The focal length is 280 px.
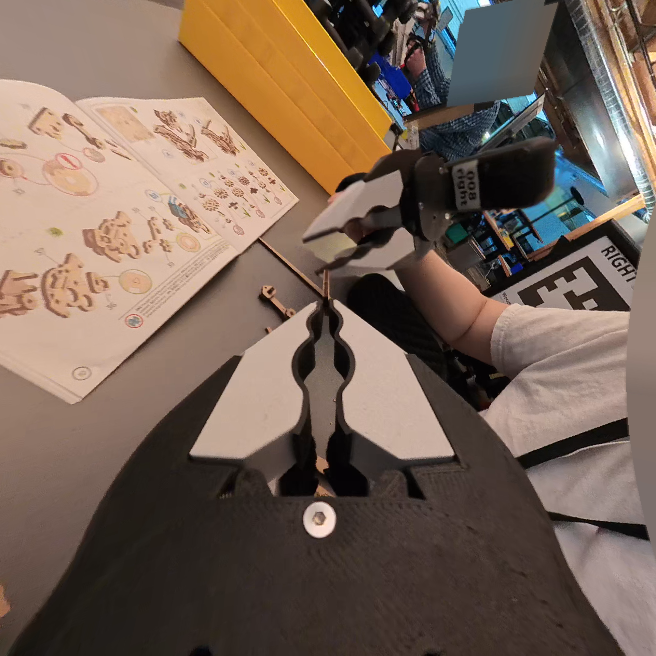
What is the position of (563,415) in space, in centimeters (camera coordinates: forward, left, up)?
(30.3, -25.9, -9.6)

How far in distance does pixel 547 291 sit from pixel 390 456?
0.798 metres

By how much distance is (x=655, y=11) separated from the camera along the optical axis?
3.587 metres

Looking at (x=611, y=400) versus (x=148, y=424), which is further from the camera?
(x=611, y=400)

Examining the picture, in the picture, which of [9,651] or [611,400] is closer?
[9,651]

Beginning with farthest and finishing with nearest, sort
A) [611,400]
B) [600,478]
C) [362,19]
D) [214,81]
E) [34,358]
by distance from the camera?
1. [362,19]
2. [214,81]
3. [611,400]
4. [600,478]
5. [34,358]

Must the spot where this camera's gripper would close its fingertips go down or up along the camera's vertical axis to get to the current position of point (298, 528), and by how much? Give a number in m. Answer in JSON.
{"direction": "down", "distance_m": 0.050}

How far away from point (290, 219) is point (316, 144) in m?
0.137

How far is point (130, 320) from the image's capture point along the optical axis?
0.146 metres

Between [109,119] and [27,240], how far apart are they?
0.129 meters

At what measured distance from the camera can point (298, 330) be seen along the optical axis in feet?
0.356

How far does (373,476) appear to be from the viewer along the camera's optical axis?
0.071 metres

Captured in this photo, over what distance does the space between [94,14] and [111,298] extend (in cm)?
29.0

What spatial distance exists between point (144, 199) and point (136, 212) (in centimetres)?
1.3

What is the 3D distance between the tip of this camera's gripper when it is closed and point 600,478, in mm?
311

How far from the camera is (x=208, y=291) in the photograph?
7.66 inches

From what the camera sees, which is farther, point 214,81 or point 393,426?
point 214,81

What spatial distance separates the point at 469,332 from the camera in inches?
16.85

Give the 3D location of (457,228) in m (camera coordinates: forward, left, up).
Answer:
(4.508, -2.118, 1.631)

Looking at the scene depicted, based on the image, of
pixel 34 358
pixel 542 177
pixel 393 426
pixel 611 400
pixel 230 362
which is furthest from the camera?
pixel 611 400

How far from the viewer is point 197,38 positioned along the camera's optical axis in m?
0.310

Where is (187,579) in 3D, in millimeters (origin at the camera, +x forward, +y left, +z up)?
(43, 22, -40)

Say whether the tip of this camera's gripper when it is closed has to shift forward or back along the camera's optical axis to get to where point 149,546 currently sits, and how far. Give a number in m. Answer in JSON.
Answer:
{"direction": "back", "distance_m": 0.106}

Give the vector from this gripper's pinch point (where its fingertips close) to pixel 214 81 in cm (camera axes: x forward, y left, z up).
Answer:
(17.8, 13.6, 28.2)

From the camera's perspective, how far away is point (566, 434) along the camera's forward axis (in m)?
0.287

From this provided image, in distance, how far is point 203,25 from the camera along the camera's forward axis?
0.301 m

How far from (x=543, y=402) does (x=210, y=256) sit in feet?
1.280
